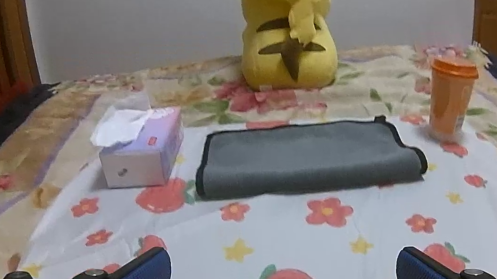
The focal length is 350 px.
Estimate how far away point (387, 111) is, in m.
0.72
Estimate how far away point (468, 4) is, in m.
1.74
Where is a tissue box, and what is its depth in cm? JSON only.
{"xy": [144, 150], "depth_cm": 43.4}
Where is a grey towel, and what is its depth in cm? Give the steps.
Location: (310, 159)
Endpoints: (197, 169), (417, 148)
Size in pixels = sqrt((417 - 197)^2 + (169 - 148)^2) = 221 px
Real size ≈ 29.9 cm
Distance from the camera = focal length * real size / size in pixels = 350 * 29.9 / 221 = 47.4 cm
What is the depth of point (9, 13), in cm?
126.0
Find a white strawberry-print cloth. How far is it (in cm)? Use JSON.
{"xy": [329, 249], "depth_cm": 35.2}
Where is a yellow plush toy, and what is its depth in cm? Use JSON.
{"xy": [288, 12], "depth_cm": 75.1}
